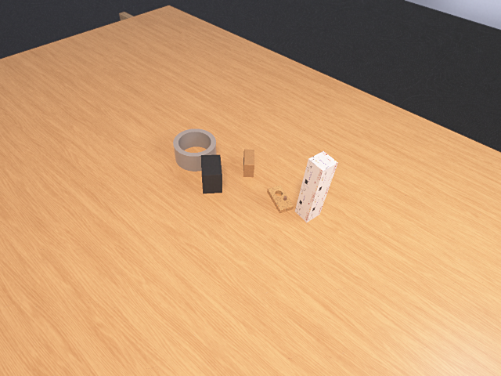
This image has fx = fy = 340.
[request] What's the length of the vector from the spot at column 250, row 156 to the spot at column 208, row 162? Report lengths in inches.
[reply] 4.1
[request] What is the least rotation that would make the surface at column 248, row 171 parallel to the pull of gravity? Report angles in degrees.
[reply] 0
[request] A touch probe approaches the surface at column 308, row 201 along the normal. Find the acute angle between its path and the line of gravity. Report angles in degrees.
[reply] 90
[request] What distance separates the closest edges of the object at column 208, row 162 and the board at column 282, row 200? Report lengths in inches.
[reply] 4.0
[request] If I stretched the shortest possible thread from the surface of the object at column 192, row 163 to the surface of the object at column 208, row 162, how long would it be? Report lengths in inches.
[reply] 0.4
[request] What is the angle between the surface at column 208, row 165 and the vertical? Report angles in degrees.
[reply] 90
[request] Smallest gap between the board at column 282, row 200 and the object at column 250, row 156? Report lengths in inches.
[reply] 2.1
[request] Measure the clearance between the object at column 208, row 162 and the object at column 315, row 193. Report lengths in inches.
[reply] 6.5
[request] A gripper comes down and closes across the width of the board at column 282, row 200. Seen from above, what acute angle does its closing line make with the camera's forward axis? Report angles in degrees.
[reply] 67
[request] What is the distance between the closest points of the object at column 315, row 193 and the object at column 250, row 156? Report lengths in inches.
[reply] 5.2
